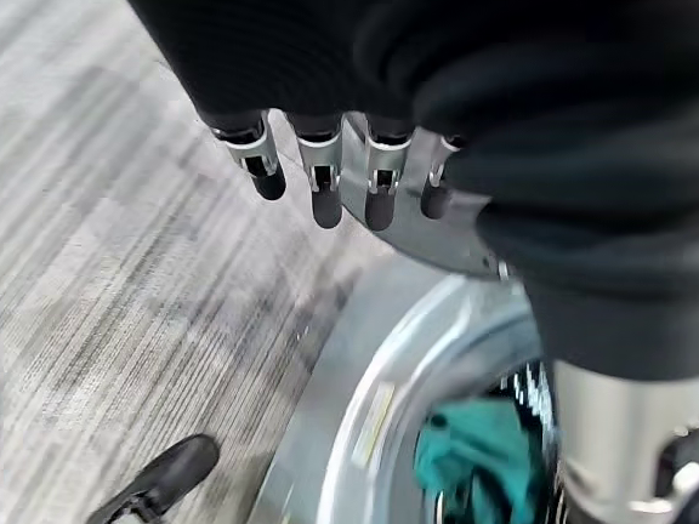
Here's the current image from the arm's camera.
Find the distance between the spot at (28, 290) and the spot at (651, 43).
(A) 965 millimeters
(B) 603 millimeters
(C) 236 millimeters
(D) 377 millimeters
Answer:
B
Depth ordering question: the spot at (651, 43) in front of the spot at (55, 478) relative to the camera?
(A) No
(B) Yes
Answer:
B
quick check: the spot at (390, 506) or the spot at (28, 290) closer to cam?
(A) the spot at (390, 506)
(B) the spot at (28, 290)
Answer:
A
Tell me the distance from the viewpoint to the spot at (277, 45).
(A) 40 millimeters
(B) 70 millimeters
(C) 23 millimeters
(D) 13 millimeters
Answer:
B
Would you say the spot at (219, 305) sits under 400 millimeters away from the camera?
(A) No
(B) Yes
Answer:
A
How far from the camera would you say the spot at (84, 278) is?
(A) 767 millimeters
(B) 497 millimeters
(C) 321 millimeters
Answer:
B
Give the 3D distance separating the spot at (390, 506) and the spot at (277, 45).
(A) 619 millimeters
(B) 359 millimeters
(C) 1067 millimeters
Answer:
B
